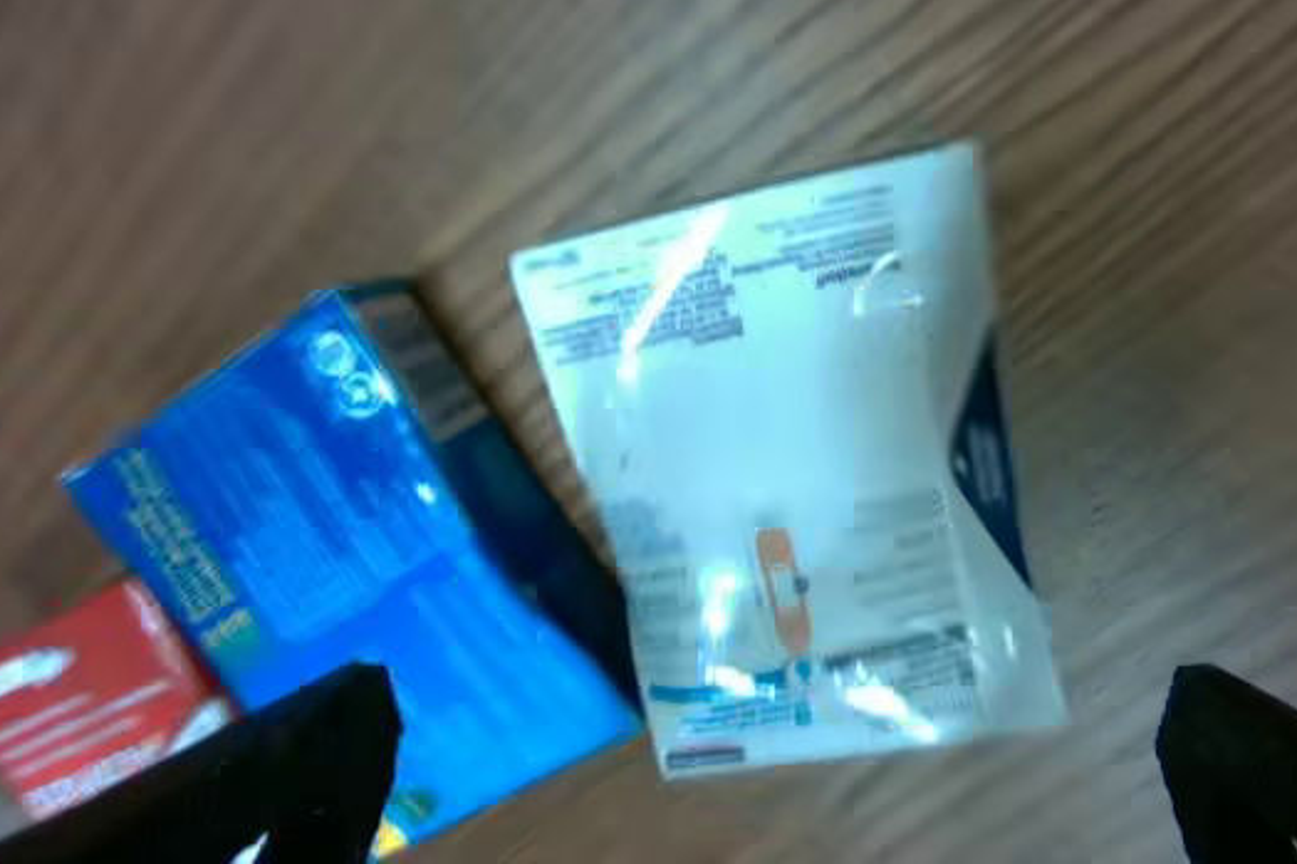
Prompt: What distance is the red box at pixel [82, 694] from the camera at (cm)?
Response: 18.9 cm

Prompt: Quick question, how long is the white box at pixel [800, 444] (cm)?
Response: 10.7 cm

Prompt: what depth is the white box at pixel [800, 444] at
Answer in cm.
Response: 14.1 cm

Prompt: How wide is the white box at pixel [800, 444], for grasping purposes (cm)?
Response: 7.4 cm

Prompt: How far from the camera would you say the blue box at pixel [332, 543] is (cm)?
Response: 16.7 cm

